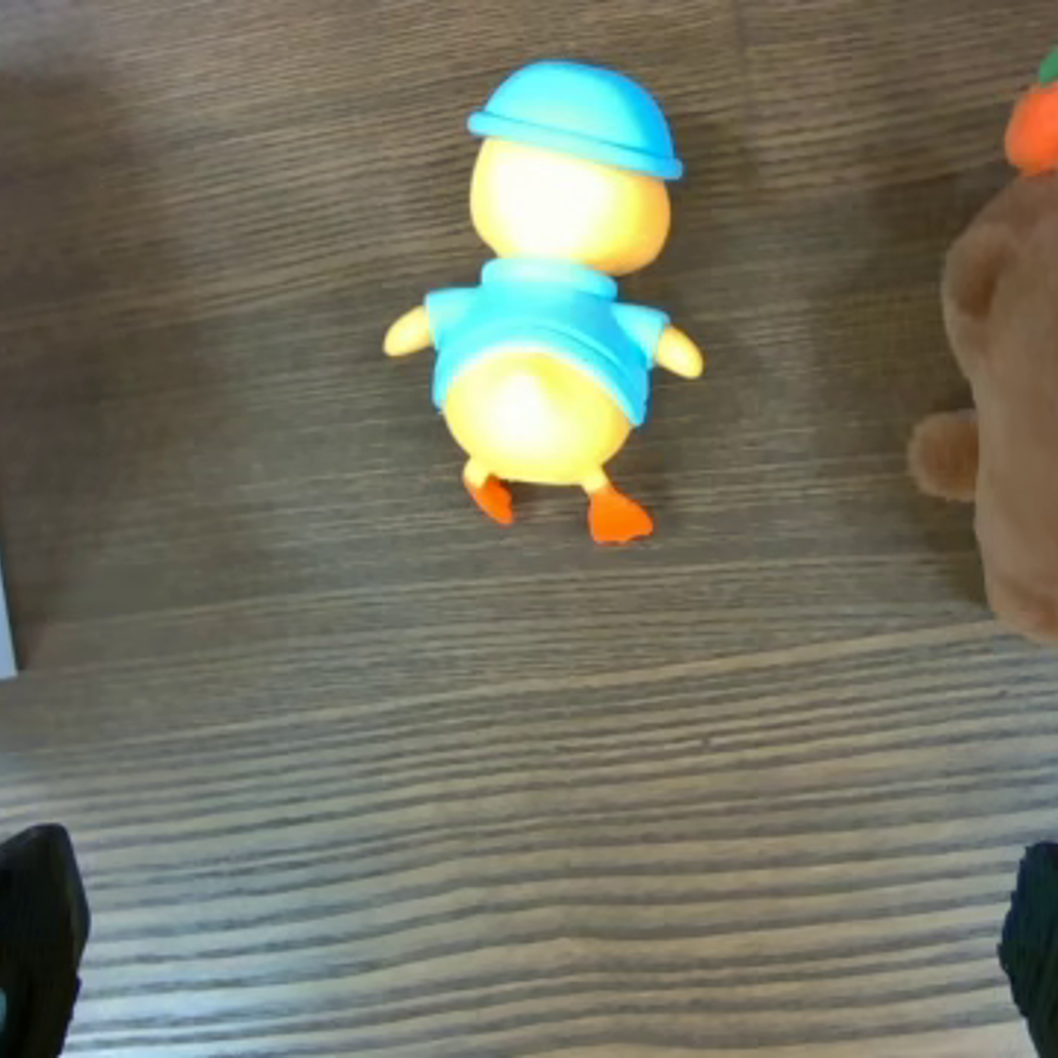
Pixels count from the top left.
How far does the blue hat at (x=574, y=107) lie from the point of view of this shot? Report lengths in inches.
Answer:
approximately 8.8 in
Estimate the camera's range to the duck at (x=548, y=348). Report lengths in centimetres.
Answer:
approximately 21.8 cm
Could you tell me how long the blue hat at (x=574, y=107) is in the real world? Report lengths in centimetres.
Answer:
approximately 4.3 cm
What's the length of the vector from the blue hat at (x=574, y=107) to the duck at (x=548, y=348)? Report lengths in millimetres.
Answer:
approximately 58 mm
